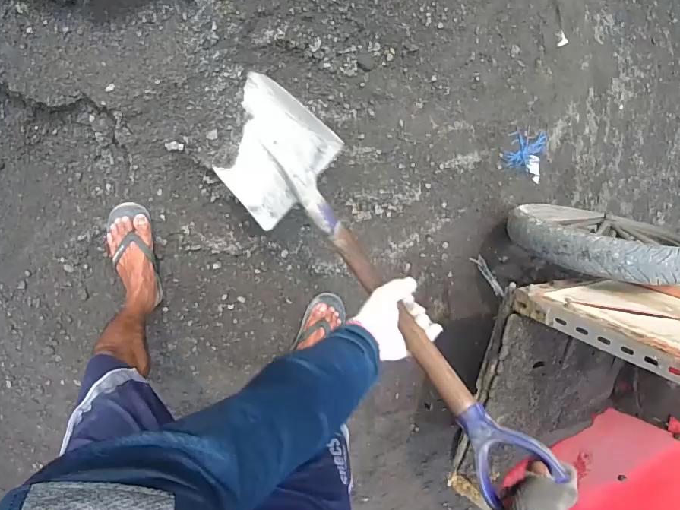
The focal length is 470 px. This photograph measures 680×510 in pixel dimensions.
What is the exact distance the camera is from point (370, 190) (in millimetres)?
1150

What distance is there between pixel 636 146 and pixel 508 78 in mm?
604

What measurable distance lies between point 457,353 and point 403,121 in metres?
0.681

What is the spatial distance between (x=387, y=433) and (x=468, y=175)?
2.615 feet

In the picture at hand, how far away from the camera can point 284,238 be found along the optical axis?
1.119m

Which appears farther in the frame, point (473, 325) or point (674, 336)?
point (473, 325)

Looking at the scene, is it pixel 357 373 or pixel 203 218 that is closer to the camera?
pixel 357 373

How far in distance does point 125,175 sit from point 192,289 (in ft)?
1.034

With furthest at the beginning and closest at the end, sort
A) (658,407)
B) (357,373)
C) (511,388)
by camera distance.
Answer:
1. (658,407)
2. (511,388)
3. (357,373)

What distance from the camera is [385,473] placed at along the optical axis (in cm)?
140.3

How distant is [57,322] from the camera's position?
3.388 ft

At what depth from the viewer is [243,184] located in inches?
36.69

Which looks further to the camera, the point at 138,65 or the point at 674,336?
the point at 138,65

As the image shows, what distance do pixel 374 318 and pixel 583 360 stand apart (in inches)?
31.00

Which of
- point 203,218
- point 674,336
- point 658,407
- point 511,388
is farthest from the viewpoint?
point 658,407

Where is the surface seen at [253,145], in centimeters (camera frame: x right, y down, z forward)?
(-17.6, -22.3, 92.8)

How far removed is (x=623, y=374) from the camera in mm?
1293

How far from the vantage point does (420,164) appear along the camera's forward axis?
118.8 centimetres

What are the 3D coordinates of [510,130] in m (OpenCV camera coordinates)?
(0.481, -0.334, 1.218)

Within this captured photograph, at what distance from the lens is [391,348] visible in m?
0.658

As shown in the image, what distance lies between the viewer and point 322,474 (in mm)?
665

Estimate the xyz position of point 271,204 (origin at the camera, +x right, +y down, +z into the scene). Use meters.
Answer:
(-0.134, -0.099, 0.909)

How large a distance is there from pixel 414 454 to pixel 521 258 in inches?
27.40
